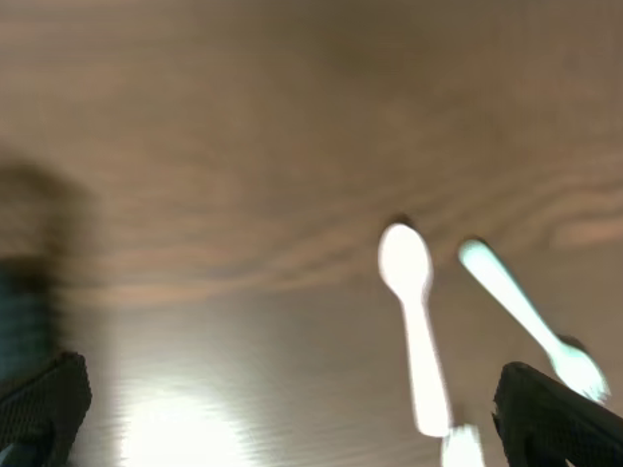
Say the depth of the spot at (588, 270). (in inches) Roughly is fine. Format: JSON
=> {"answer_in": 14}
how far away is the spot at (70, 74) from the camera in this shot
(in inches) Roughly is fine. Format: JSON
=> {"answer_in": 12}
Report the depth value at the spot at (395, 66). (in inches) Roughly is fine. Format: JSON
=> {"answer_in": 13}
For this image, determine the depth of the spot at (492, 321). (in inches) Roughly is fine. Format: JSON
=> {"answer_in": 13}
Compute the depth of the spot at (429, 332) in camera coordinates. (in inches) Roughly is fine. Format: JSON
=> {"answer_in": 13}
